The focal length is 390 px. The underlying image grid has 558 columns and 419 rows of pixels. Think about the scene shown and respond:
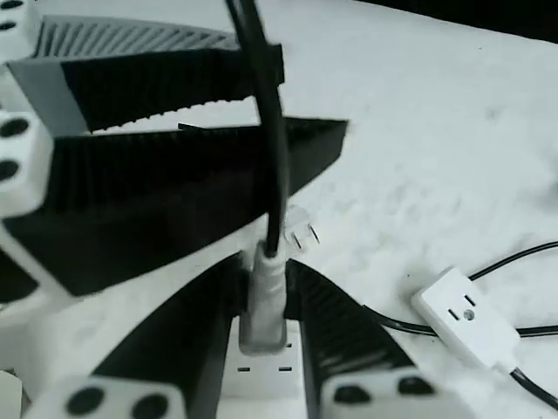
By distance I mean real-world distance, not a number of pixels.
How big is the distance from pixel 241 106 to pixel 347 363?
330 mm

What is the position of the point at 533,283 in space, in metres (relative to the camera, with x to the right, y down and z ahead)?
(0.156, 0.047, 0.239)

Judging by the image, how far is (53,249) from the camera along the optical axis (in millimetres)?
74

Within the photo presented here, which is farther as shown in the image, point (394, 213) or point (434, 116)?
point (434, 116)

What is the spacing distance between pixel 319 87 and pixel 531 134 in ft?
0.604

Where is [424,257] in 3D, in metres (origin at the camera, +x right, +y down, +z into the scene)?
(0.097, 0.034, 0.257)

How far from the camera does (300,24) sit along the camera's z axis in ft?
1.532

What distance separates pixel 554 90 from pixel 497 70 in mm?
52

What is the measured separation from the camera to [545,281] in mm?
239

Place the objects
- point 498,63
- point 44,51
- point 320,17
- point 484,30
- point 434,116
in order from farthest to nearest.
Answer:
point 320,17
point 484,30
point 498,63
point 434,116
point 44,51

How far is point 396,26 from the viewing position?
440 millimetres

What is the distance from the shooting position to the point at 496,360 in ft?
0.663

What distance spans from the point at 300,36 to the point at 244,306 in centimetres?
39.6

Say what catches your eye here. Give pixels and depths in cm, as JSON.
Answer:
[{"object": "grey-white plug", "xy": [262, 301], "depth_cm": 12.2}, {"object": "white outlet block", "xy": [262, 384], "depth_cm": 21.5}, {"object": "small loose two-prong plug", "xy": [301, 229], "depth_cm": 27.5}]

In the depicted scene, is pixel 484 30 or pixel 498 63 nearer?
pixel 498 63

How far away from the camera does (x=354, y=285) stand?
0.821 feet

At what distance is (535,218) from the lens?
10.49 inches

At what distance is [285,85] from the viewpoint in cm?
39.6
